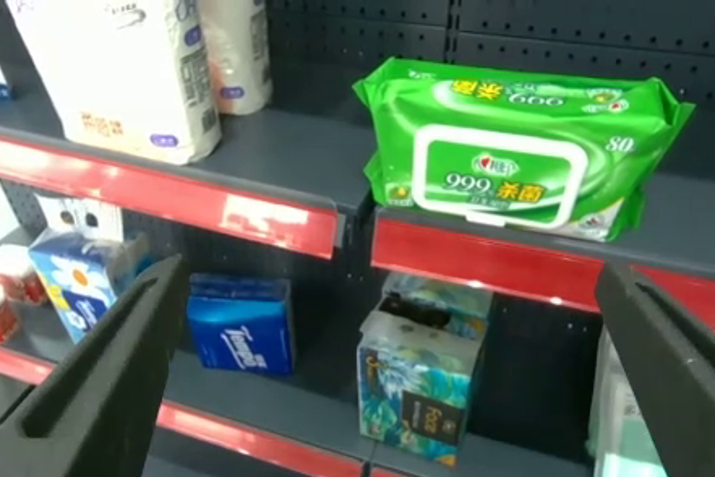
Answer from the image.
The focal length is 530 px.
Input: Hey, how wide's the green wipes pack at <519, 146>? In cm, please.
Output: The true width of the green wipes pack at <519, 146> is 11 cm.
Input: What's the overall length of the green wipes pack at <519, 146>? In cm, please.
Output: The actual length of the green wipes pack at <519, 146> is close to 19 cm.
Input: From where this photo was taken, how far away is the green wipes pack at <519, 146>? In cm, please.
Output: The green wipes pack at <519, 146> appears at a camera distance of 35 cm.
